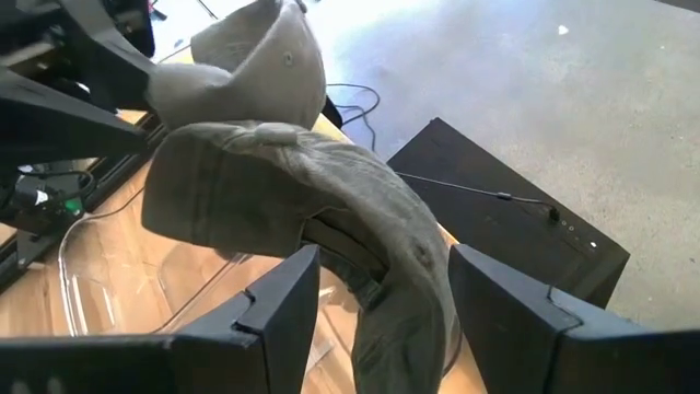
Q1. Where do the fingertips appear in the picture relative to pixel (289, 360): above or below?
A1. above

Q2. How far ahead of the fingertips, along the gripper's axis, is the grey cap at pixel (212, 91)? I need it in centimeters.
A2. 8.1 centimeters

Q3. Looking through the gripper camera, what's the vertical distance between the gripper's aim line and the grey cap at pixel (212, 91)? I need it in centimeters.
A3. up by 4.4 centimeters

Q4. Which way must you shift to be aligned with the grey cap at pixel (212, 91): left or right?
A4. left

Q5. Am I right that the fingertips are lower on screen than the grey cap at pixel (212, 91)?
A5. yes

